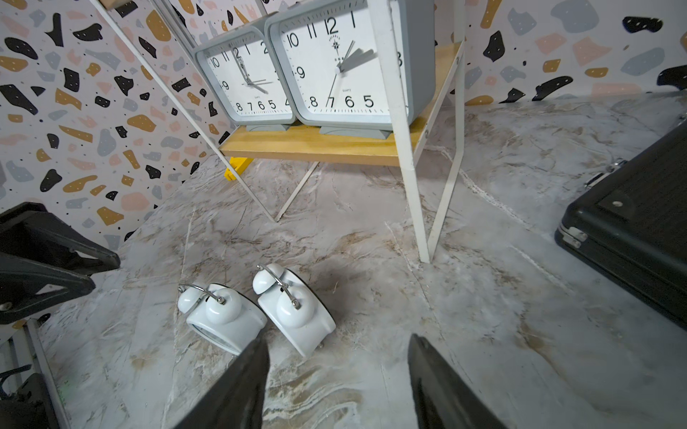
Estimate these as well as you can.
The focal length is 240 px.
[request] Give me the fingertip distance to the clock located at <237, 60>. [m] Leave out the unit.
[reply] 0.317
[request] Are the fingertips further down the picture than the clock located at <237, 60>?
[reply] yes
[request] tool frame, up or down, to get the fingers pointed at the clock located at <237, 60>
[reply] up
